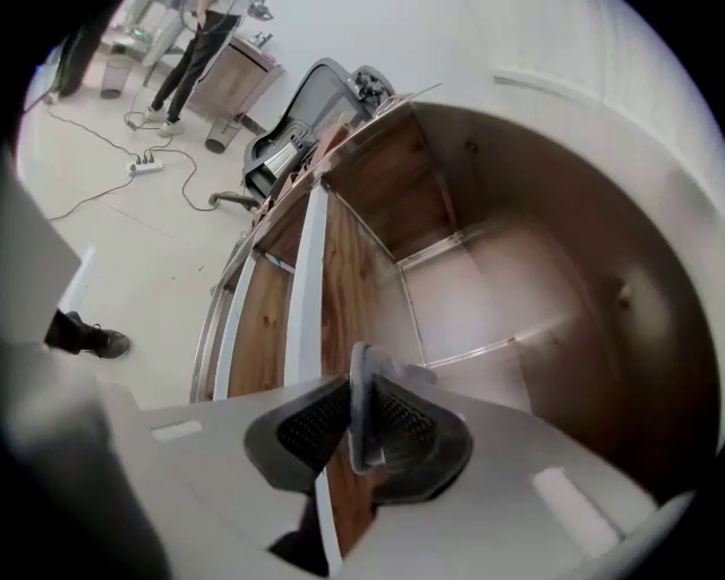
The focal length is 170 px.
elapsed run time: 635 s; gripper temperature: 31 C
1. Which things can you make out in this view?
I can see a wooden shelf unit, a black office chair, a white power strip with cables, waste bins, a brown cabinet, people's legs and my gripper.
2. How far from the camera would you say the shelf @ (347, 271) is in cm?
29.4
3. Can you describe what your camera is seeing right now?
A fisheye view from above shows my gripper over an open wood-panelled cabinet or shelf unit, with an office chair, a power strip with cables and people's legs in the background.
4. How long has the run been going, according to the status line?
635 seconds
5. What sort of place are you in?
I'm in an indoor room that looks like an office or lab, with a pale floor and white walls.
